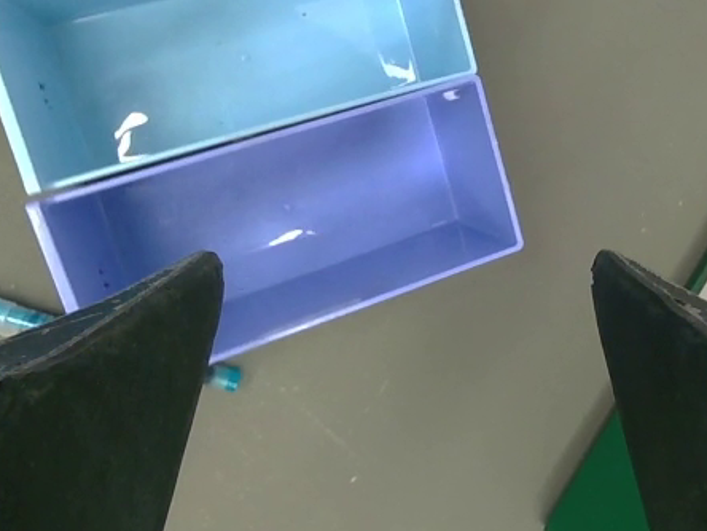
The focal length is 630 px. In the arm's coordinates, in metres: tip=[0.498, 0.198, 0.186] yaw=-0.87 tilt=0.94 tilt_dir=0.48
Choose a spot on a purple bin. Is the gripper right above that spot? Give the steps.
Purple bin: at (335, 214)
Going straight down, the gripper lands at: (317, 232)
Offset right in the picture ~ 0.009 m
Offset up in the picture ~ 0.008 m
Picture right, in the arm's axes = (cos(yaw), sin(yaw)) = (cos(-0.87), sin(-0.87)) = (0.645, -0.764)
Picture up, in the arm's axes = (-sin(yaw), cos(yaw)) = (0.764, 0.645)
Move = offset right * picture right + offset up * picture up = 0.009 * (0.645, -0.764) + 0.008 * (0.764, 0.645) = (0.012, -0.002) m
Goal = tip + move = (0.498, 0.198) + (0.012, -0.002) = (0.510, 0.196) m
Distance to move = sqrt(0.012**2 + (-0.002)**2) = 0.012 m
Lined up (within 0.02 m)? 0.012 < 0.02, so yes
